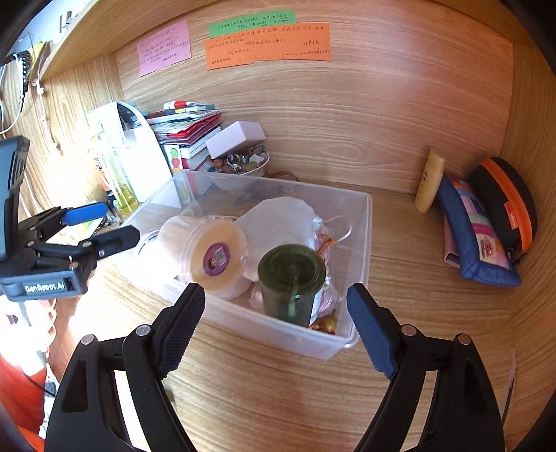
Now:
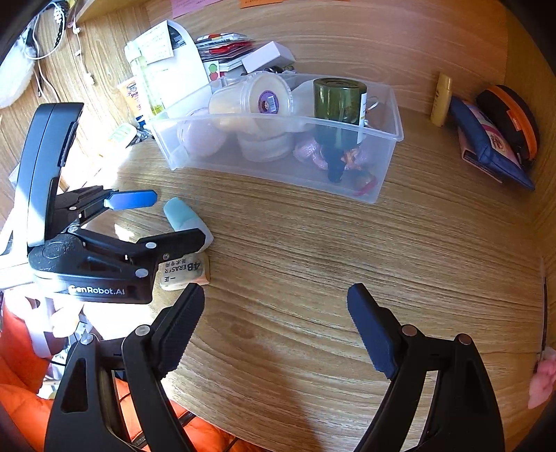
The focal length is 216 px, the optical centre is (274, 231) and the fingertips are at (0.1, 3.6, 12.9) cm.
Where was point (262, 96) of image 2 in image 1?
[208, 253]
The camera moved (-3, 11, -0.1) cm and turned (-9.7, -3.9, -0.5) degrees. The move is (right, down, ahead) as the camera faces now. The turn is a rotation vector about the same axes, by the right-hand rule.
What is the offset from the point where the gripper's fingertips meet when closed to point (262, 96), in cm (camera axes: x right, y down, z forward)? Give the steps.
Same point in image 1: (208, 253)
Lens distortion: too large to triangulate
Depth ≈ 16.5 cm
Right of the camera ≈ -1.1 cm
Down from the camera ≈ -12.0 cm
From the fingertips = (right, down, depth) − fingertips = (-1.1, -12.0, 16.5) − (0.1, 3.6, 12.9) = (-1.2, -15.6, 3.6) cm
Between the fingers? no
